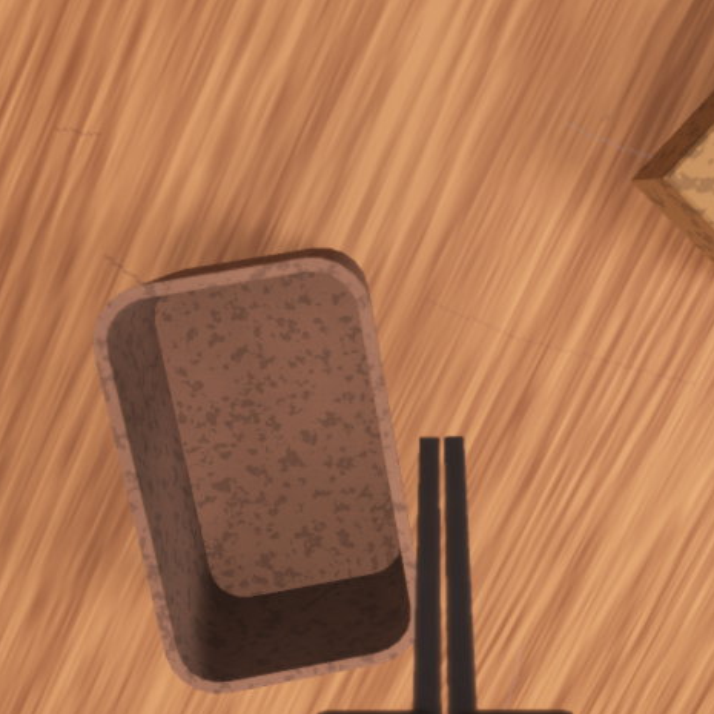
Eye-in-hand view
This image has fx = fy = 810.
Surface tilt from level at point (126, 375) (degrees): 90
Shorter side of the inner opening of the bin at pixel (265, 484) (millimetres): 50
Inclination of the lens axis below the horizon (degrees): 79
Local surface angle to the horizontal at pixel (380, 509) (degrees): 0
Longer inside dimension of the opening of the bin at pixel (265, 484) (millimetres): 84
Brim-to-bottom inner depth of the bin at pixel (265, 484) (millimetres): 38
